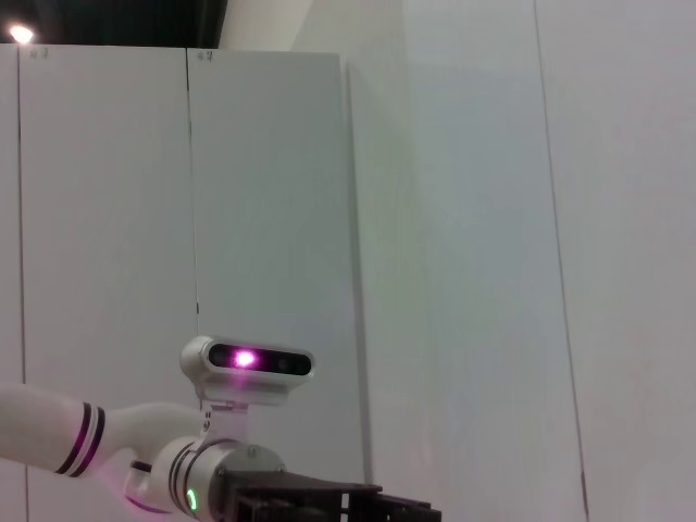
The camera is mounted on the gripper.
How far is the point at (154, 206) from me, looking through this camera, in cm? Approximately 133.1 centimetres.
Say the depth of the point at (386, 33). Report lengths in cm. Maybe 114.9 centimetres.
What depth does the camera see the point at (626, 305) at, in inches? 24.4 inches.
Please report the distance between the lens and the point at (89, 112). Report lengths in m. 1.338 metres, roughly.
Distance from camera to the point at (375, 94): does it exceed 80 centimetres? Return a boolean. True
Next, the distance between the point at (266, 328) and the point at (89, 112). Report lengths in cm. It comes to 56.4 centimetres.
